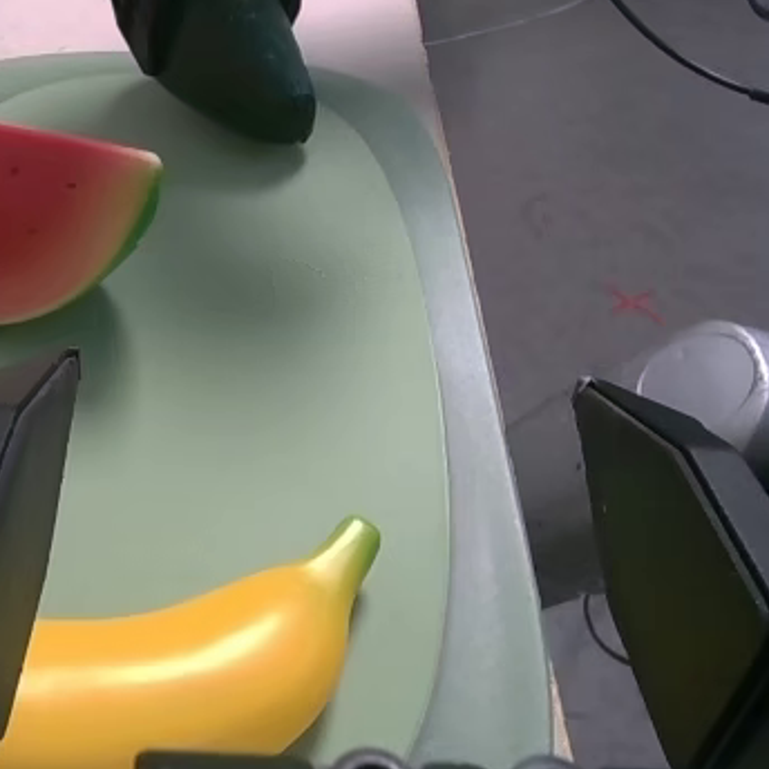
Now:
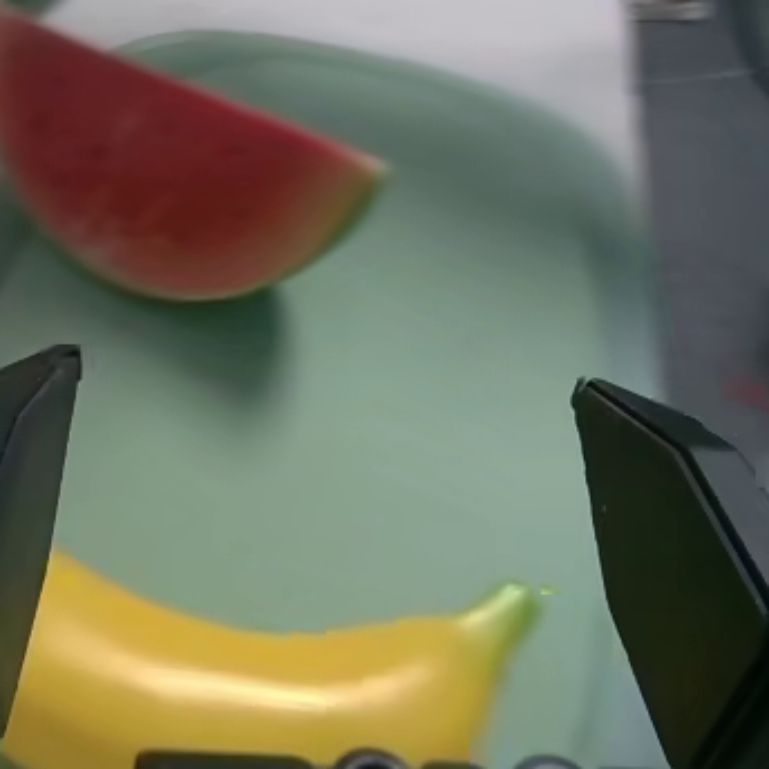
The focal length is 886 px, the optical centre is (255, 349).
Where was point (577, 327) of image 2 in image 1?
[396, 274]
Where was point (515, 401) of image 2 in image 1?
[346, 354]
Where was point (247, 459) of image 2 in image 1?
[97, 462]
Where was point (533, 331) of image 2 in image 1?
[355, 286]
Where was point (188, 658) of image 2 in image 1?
[42, 657]
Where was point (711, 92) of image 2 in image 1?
[543, 31]
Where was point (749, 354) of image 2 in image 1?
[623, 269]
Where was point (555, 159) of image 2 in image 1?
[357, 122]
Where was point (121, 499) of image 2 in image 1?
out of view
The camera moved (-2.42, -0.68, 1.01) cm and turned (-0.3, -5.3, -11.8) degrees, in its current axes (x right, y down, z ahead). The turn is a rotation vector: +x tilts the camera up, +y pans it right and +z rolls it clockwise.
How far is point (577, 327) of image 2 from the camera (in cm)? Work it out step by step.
Same point in image 1: (396, 274)
Lens distortion: small
With the camera's turn undone = (396, 274) rotated by (0.3, 5.3, 11.8) degrees = (494, 307)
Disparity in x = 494 − 577 = -83 px
Pixels from centre = 494 − 255 = 239 px
Depth = (focal length × move right − pixels from centre × move ahead) ÷ disparity = (886 × (-2.42) − 239 × 1.01) ÷ (-83) = (-2144.12 − 241.39) ÷ (-83) = -2385.51 ÷ (-83) = 28.7 cm
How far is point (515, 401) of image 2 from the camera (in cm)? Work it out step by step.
Same point in image 1: (346, 354)
Lens distortion: small
With the camera's turn undone = (346, 354) rotated by (0.3, 5.3, 11.8) degrees = (427, 377)
Disparity in x = 427 − 515 = -88 px
Pixels from centre = 427 − 255 = 172 px
Depth = (focal length × move right − pixels from centre × move ahead) ÷ disparity = (886 × (-2.42) − 172 × 1.01) ÷ (-88) = (-2144.12 − 173.72) ÷ (-88) = -2317.84 ÷ (-88) = 26.3 cm
